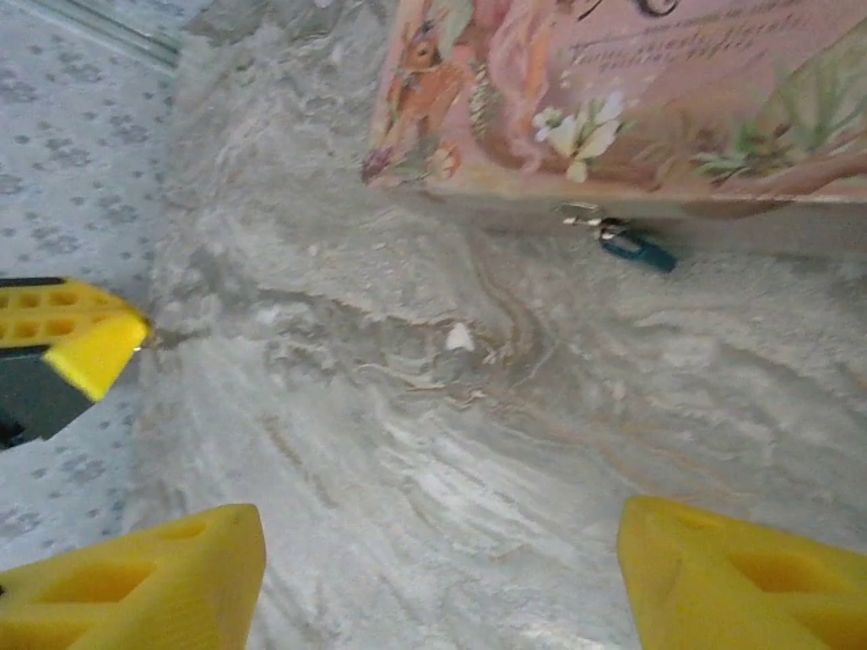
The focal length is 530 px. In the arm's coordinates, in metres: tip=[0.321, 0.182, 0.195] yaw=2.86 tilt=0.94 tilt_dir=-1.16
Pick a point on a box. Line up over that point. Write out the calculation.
Box: pixel (637, 95)
Where the gripper would land: (715, 474)
Gap right in the picture: about 0.015 m (measured parallel to the ground, though from here the point appears left of the landing spot)
Gap up in the picture: about 0.128 m
Picture right, in the arm's axes = (cos(yaw), sin(yaw)) = (cos(2.86), sin(2.86)) = (-0.961, 0.278)
Picture up, in the arm's axes = (-sin(yaw), cos(yaw)) = (-0.278, -0.961)
Move = gap right * picture right + gap up * picture up = 0.015 * (-0.961, 0.278) + 0.128 * (-0.278, -0.961) = (-0.050, -0.119) m
Target = tip + move = (0.321, 0.182) + (-0.050, -0.119) = (0.271, 0.063) m
Length of the move = sqrt((-0.050)^2 + (-0.119)^2) = 0.129 m
Lined up already (within 0.02 m)? 0.129 >= 0.02, so no
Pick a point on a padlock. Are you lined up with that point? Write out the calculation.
Padlock: pixel (637, 245)
Where the gripper would land: (715, 474)
Gap right in the picture: about -0.006 m
Gap up in the picture: about 0.092 m
Picture right, in the arm's axes = (cos(yaw), sin(yaw)) = (cos(2.86), sin(2.86)) = (-0.961, 0.278)
Picture up, in the arm's axes = (-sin(yaw), cos(yaw)) = (-0.278, -0.961)
Move = gap right * picture right + gap up * picture up = -0.006 * (-0.961, 0.278) + 0.092 * (-0.278, -0.961) = (-0.020, -0.090) m
Target = tip + move = (0.321, 0.182) + (-0.020, -0.090) = (0.301, 0.092) m
Length of the move = sqrt((-0.020)^2 + (-0.090)^2) = 0.092 m
Lined up (within 0.02 m)? 0.092 >= 0.02, so no
